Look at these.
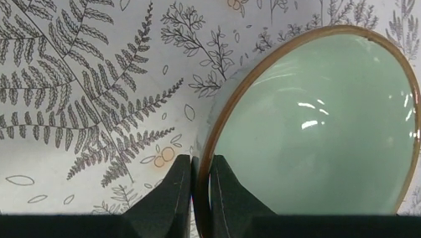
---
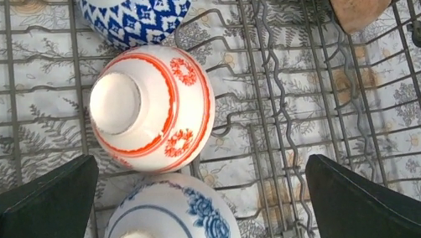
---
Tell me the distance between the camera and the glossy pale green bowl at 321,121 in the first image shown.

about 18cm

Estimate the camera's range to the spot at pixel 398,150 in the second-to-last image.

about 18cm

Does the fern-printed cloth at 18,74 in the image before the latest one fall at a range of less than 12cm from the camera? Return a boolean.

false

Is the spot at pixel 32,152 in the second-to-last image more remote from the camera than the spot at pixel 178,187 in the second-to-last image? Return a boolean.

true

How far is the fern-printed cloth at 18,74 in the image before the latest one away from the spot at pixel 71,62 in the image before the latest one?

about 2cm

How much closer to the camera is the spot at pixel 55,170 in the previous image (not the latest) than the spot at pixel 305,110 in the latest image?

24cm

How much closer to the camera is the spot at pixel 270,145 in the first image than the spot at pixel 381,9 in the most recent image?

20cm

